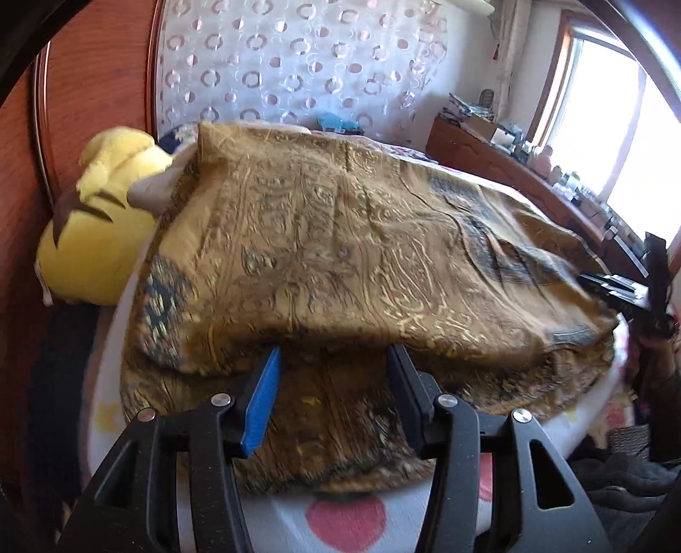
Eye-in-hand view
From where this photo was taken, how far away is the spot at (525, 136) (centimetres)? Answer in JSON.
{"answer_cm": 136.9}
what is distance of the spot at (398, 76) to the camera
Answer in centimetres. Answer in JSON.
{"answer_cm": 152.6}
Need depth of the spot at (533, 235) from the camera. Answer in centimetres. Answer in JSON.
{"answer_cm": 30.2}
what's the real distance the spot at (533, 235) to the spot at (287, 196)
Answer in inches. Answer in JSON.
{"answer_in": 13.7}
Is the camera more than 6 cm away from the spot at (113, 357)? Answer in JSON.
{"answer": true}
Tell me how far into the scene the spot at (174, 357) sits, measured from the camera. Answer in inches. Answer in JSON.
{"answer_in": 4.0}
